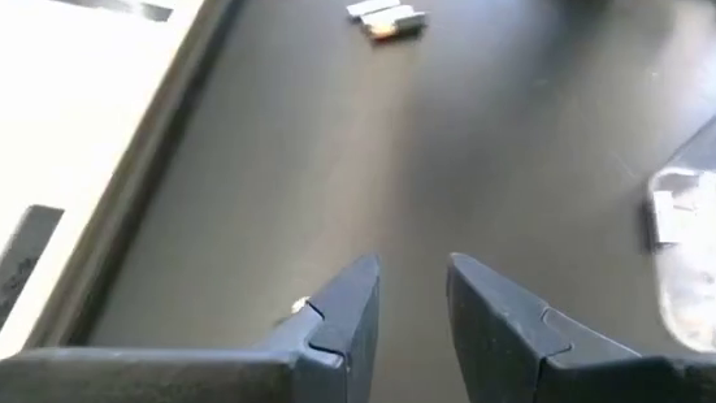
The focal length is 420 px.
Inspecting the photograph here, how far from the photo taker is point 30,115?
4.227 feet

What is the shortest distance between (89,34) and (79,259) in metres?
1.494

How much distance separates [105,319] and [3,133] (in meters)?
1.343

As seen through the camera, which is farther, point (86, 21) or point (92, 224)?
point (86, 21)

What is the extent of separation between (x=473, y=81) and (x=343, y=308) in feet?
1.109

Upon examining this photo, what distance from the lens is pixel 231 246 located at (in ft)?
0.970

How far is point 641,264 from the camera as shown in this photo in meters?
0.308

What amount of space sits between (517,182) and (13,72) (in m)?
1.626

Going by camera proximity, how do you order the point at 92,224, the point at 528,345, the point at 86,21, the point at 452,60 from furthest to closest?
the point at 86,21 > the point at 452,60 > the point at 92,224 > the point at 528,345

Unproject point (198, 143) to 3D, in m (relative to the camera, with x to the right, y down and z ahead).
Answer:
(-0.122, -0.044, 0.326)

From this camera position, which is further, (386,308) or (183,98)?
(183,98)

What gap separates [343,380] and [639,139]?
39.7 centimetres

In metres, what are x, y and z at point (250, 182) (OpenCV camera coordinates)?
(-0.080, -0.014, 0.316)

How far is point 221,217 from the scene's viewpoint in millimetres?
304

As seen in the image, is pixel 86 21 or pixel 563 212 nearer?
pixel 563 212

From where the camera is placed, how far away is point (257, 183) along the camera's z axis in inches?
12.43

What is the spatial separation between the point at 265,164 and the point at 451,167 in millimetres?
144

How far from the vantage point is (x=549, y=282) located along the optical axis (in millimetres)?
297

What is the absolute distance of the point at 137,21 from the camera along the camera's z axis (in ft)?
4.816

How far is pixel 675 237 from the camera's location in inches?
12.42

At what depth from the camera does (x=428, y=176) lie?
1.069 ft

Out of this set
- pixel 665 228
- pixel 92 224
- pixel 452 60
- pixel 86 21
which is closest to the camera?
pixel 92 224

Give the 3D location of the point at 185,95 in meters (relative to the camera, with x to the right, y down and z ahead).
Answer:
(-0.138, -0.085, 0.340)
